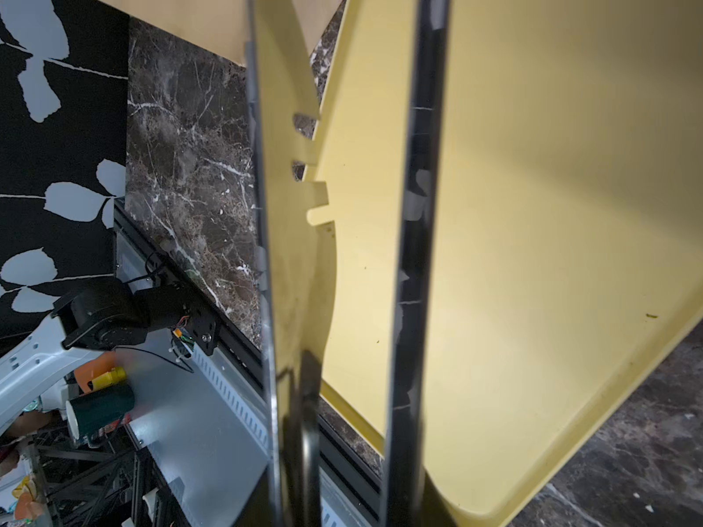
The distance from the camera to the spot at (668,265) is 16 centimeters.
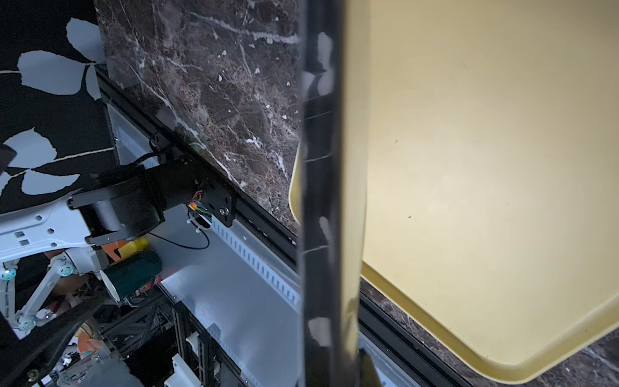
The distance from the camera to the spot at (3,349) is 20 centimeters.
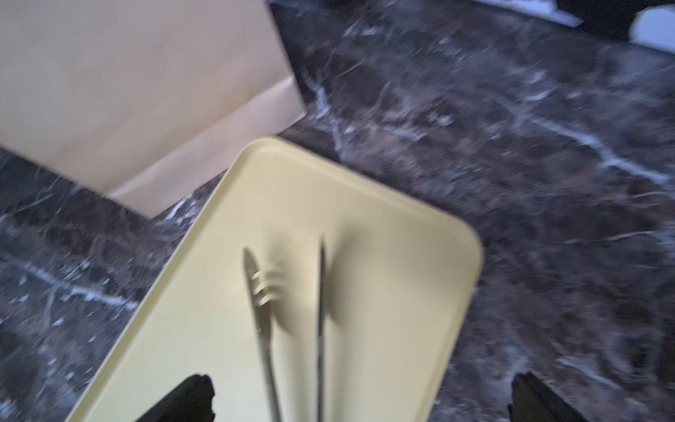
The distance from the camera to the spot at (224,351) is 28 centimeters.
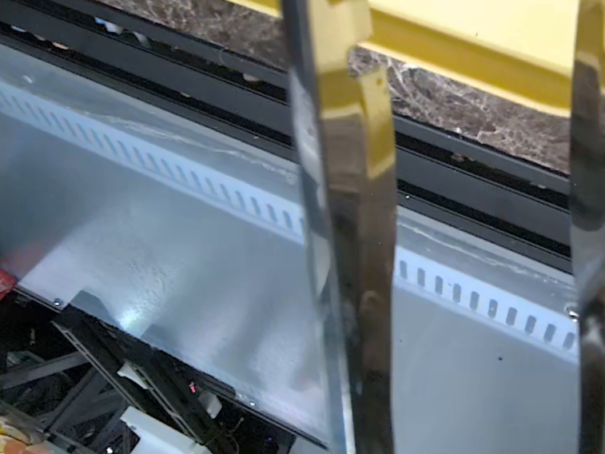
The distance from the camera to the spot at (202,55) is 28 centimeters.
